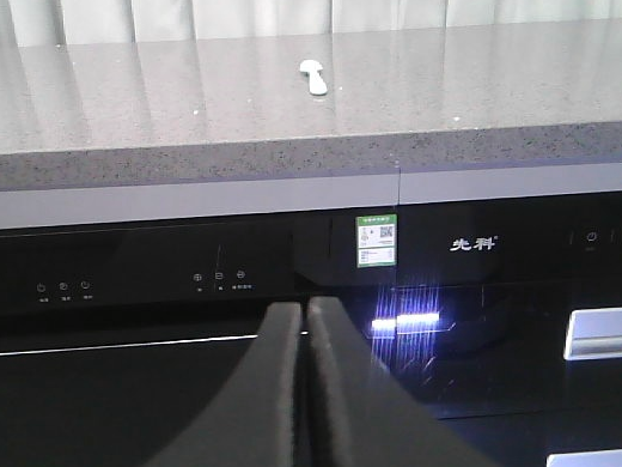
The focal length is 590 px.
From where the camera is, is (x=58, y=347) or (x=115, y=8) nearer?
(x=58, y=347)

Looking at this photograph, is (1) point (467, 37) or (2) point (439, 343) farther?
(1) point (467, 37)

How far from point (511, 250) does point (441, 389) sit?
0.690 ft

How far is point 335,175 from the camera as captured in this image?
2.050ft

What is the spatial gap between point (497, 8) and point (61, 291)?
37.93 inches

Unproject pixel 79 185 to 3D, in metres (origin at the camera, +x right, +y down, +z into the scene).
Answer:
(-0.240, -0.050, 0.612)

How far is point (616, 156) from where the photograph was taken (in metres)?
0.632

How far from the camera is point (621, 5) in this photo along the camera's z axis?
118.0 centimetres

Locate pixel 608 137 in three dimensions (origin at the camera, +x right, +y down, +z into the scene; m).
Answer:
(0.305, -0.099, 0.615)

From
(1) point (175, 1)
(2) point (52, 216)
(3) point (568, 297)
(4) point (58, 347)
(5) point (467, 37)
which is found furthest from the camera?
(1) point (175, 1)

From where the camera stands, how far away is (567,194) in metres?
0.662

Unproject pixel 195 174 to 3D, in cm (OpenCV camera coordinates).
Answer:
(-12.0, -6.2, 61.4)

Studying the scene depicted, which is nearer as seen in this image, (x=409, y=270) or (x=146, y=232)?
(x=146, y=232)

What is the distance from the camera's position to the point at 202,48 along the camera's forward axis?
105.9 centimetres

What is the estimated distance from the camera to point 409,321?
2.392 ft

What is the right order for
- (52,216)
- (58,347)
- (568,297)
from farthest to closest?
(568,297)
(58,347)
(52,216)

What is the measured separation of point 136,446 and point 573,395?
56.5cm

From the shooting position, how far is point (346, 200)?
2.125ft

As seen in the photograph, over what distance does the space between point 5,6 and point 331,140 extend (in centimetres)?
89.8

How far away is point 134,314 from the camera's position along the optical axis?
2.288 ft

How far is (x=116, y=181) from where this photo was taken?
61.3 cm

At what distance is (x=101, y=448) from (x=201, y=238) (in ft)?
1.069

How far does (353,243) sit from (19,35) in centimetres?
87.6
